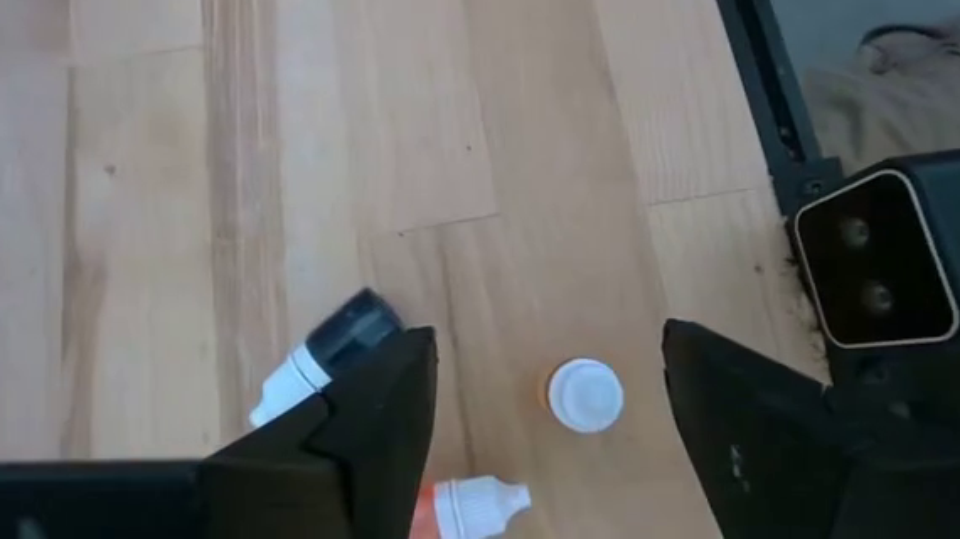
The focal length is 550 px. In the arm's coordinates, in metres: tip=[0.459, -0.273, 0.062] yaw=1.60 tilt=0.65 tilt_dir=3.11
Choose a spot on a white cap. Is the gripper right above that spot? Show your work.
White cap: pixel (583, 386)
Where the gripper would land: (521, 361)
Offset right in the picture ~ 0.011 m
Offset up in the picture ~ -0.008 m
Picture right, in the arm's axes = (cos(yaw), sin(yaw)) = (cos(1.60), sin(1.60)) = (-0.029, 1.000)
Picture up, in the arm's axes = (-sin(yaw), cos(yaw)) = (-1.000, -0.029)
Move = offset right * picture right + offset up * picture up = 0.011 * (-0.029, 1.000) + (-0.008) * (-1.000, -0.029) = (0.008, 0.011) m
Goal = tip + move = (0.459, -0.273) + (0.008, 0.011) = (0.467, -0.262) m
Length of the move = sqrt(0.008**2 + 0.011**2) = 0.014 m
Lined up (within 0.02 m)? 0.014 < 0.02, so yes
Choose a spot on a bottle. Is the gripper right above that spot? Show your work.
Bottle: pixel (362, 322)
Where the gripper would land: (521, 361)
Offset right in the picture ~ -0.046 m
Offset up in the picture ~ 0.009 m
Picture right, in the arm's axes = (cos(yaw), sin(yaw)) = (cos(1.60), sin(1.60)) = (-0.029, 1.000)
Picture up, in the arm's axes = (-sin(yaw), cos(yaw)) = (-1.000, -0.029)
Move = offset right * picture right + offset up * picture up = -0.046 * (-0.029, 1.000) + 0.009 * (-1.000, -0.029) = (-0.008, -0.046) m
Goal = tip + move = (0.459, -0.273) + (-0.008, -0.046) = (0.451, -0.319) m
Length of the move = sqrt((-0.008)**2 + (-0.046)**2) = 0.047 m
Lined up (within 0.02 m)? 0.047 >= 0.02, so no
